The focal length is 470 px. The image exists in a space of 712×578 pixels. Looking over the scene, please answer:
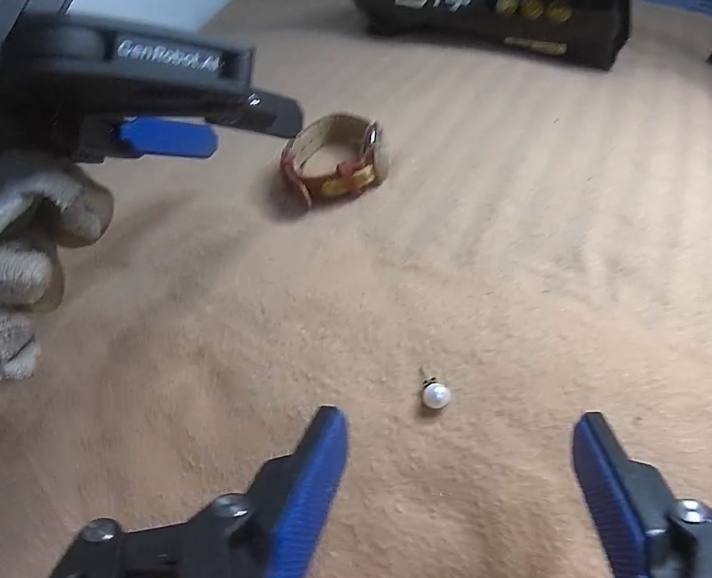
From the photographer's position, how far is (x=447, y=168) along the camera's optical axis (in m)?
0.236

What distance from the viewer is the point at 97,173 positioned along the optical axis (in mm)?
343

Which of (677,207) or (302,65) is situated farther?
(302,65)

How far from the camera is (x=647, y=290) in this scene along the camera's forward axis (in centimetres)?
16.3

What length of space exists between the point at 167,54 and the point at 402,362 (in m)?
0.134

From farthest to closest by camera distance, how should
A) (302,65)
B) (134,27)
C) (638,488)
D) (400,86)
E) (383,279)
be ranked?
(302,65), (400,86), (383,279), (134,27), (638,488)

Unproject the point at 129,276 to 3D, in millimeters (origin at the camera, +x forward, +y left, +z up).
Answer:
(249, 132, 7)

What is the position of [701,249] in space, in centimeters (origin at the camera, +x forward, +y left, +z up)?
(16.6, -15.0, 1.8)

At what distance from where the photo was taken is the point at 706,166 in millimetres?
196

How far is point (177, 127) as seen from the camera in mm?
232

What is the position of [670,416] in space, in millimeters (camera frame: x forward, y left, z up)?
(130, -105, -44)

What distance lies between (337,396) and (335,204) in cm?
10.6

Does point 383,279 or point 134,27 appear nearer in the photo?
point 134,27

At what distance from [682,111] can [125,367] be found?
350mm

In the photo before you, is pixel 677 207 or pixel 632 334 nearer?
pixel 632 334

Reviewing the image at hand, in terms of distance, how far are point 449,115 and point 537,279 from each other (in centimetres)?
13.5

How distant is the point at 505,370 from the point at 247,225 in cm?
15.5

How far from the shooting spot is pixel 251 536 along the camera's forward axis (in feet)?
0.237

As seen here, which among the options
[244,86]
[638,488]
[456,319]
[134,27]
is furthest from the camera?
[456,319]

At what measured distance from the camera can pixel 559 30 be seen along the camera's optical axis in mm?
268

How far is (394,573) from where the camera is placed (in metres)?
0.128

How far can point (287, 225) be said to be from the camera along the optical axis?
23.9cm

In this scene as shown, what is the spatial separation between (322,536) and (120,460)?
0.101m
